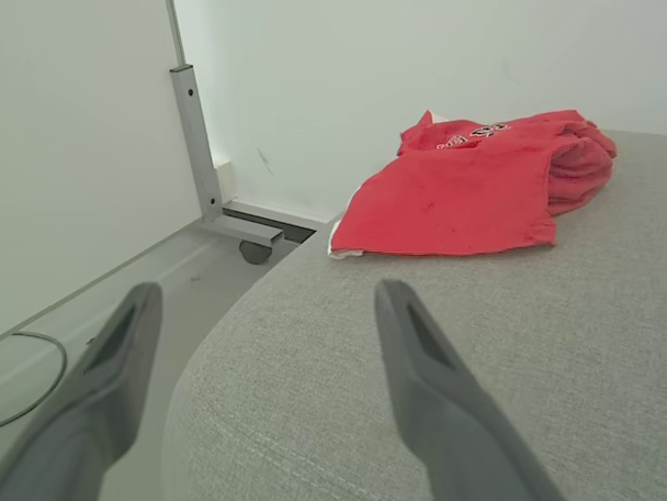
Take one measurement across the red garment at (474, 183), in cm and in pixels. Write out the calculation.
Physical size ~ 17.5 cm
Edges: (364, 184), (606, 182)
Size in pixels = sqrt((606 - 364)**2 + (184 - 182)**2) = 242 px
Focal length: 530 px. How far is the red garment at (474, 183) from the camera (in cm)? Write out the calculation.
Distance from the camera = focal length * physical size / size in pixels = 530 * 17.5 / 242 = 38.3 cm
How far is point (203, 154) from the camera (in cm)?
103.5
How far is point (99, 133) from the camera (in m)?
0.89
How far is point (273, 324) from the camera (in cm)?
36.7
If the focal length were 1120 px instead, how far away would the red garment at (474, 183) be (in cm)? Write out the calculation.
Distance from the camera = focal length * physical size / size in pixels = 1120 * 17.5 / 242 = 81.0 cm
